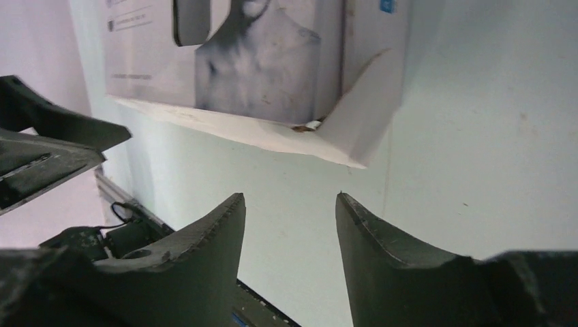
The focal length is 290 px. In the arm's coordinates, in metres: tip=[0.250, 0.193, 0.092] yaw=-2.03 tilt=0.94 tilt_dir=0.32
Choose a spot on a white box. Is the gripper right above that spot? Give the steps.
White box: at (159, 71)
Going straight down, the gripper lands at: (368, 167)
Gap right in the image ≈ -0.117 m
Gap up in the image ≈ 0.064 m
Image right, in the arm's axes = (cos(yaw), sin(yaw)) = (cos(-2.03), sin(-2.03)) = (-0.443, -0.896)
Image up, in the arm's axes = (-sin(yaw), cos(yaw)) = (0.896, -0.443)
Move = gap right · image right + gap up · image up = -0.117 · (-0.443, -0.896) + 0.064 · (0.896, -0.443) = (0.109, 0.076) m
Goal = tip + move = (0.250, 0.193) + (0.109, 0.076) = (0.359, 0.269) m
Length of the move = √(0.109² + 0.076²) = 0.133 m
Lined up (within 0.02 m)? 0.133 ≥ 0.02, so no
